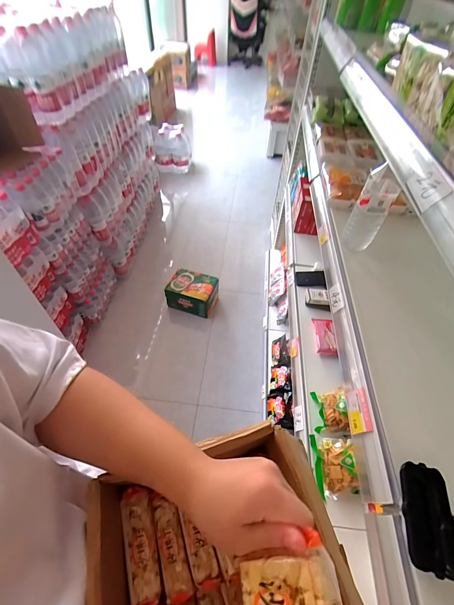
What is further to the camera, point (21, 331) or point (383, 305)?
point (383, 305)

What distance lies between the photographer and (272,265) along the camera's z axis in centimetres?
192.4

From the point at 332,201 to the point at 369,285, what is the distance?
26.5cm

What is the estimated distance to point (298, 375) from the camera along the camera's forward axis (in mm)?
944

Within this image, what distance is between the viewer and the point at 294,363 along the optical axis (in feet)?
3.209

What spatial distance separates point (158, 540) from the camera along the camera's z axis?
37.1cm

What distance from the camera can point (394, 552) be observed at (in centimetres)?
35.9

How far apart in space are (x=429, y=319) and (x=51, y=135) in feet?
4.910

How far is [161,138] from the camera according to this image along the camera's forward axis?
2.523 m

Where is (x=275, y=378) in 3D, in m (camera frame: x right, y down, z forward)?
(0.231, 0.362, 1.375)

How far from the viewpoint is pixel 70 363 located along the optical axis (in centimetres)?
36.7

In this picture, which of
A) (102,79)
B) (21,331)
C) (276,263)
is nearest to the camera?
(21,331)

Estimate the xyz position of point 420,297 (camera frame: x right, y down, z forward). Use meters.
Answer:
(0.400, -0.011, 0.598)

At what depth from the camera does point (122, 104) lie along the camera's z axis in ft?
5.211

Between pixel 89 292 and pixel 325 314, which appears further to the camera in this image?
pixel 89 292

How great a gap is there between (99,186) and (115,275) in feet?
1.705

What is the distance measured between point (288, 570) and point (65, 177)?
145.7 centimetres

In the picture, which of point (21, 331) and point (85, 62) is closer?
point (21, 331)

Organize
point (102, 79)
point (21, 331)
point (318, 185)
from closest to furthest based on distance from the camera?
point (21, 331) → point (318, 185) → point (102, 79)

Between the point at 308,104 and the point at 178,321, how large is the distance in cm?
142.6

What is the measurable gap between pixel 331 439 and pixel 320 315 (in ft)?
1.352

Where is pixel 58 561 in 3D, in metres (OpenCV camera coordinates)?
(-0.165, 0.255, 0.284)

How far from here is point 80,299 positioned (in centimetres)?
152.1
